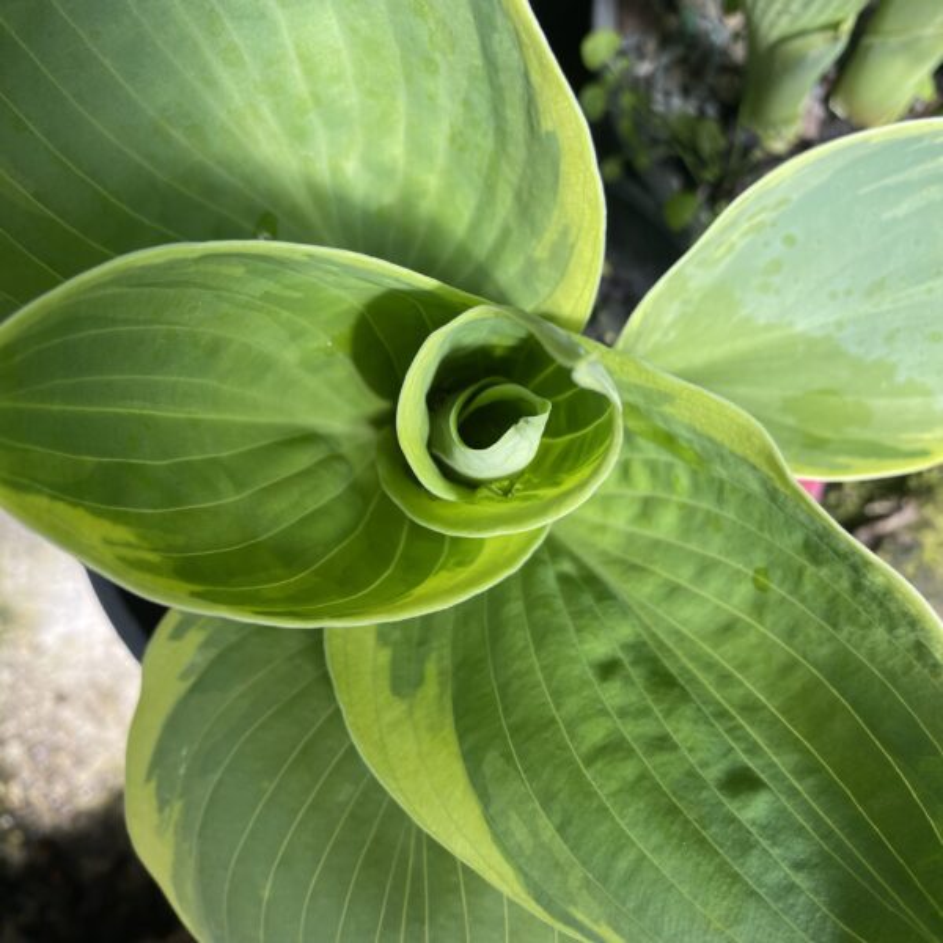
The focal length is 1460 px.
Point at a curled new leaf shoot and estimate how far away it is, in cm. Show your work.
Pixel: (506, 418)
Endpoints: (396, 500), (594, 359)
Apparent size = √((594 - 396)² + (500 - 359)²) = 243 px
True size ≈ 6.6 cm
Distance = focal length × true size / apparent size = 1460 × 6.6 / 243 = 39.7 cm
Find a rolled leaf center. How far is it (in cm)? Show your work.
Pixel: (488, 429)
Endpoints: (429, 450), (549, 407)
Apparent size = √((549 - 429)² + (450 - 407)²) = 127 px
True size ≈ 3.4 cm
Distance = focal length × true size / apparent size = 1460 × 3.4 / 127 = 39.1 cm
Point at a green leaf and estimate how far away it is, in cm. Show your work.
Pixel: (283, 805)
Endpoints: (145, 676), (557, 940)
Apparent size = √((557 - 145)² + (940 - 676)²) = 489 px
True size ≈ 15.3 cm
Distance = focal length × true size / apparent size = 1460 × 15.3 / 489 = 45.7 cm
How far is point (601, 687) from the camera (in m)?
0.391
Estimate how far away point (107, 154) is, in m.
0.389
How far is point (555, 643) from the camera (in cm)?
40.2
